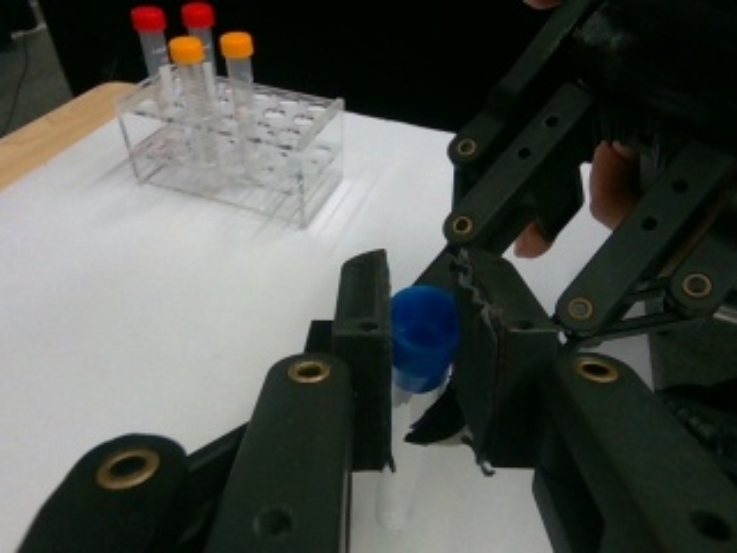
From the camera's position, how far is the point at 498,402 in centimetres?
7.5

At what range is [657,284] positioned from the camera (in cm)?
10.5

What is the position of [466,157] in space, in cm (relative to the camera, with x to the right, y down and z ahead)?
(2.6, -3.2, 13.4)

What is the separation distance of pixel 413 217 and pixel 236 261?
0.476ft

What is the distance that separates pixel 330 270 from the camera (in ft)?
1.17

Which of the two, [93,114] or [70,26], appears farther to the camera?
[70,26]

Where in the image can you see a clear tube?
(401, 485)

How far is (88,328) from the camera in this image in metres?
0.31

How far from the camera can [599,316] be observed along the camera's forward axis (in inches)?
4.19

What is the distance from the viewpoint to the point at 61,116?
0.53 meters

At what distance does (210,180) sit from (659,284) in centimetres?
37.1

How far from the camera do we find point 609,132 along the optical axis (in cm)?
13.6

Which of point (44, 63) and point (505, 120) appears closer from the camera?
point (505, 120)

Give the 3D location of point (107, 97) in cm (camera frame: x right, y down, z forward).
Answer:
(-29.7, -20.3, 57.0)

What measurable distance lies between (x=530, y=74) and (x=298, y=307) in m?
0.23

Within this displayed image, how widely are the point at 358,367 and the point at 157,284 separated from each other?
0.30 metres

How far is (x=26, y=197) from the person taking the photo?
401 mm

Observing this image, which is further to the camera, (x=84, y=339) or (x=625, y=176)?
(x=84, y=339)
